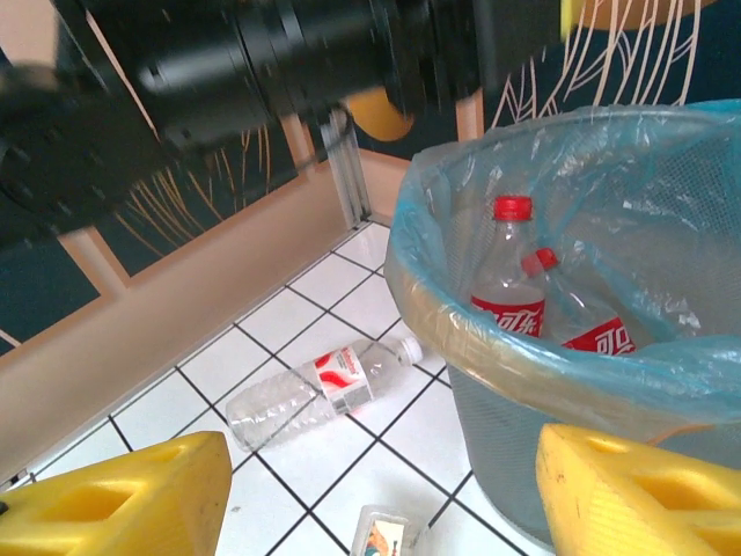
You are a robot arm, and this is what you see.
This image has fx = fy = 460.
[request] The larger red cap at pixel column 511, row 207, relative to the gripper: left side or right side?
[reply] right
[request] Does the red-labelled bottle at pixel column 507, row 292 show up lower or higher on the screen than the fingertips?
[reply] The red-labelled bottle at pixel column 507, row 292 is higher in the image.
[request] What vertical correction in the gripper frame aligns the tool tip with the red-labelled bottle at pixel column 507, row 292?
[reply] Move the gripper 107 mm down.
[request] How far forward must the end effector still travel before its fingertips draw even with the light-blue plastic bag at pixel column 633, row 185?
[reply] Around 296 mm to go.
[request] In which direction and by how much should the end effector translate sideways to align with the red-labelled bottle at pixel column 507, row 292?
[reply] Something like 113 mm to the right.
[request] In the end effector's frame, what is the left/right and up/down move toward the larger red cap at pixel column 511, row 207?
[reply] It's 110 mm to the right and 37 mm down in the gripper's frame.
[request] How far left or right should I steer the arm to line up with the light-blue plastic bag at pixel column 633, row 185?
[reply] Looks like 210 mm to the right.
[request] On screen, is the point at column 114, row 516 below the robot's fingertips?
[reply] Yes.
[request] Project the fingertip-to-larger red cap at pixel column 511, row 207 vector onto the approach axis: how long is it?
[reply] 287 mm.
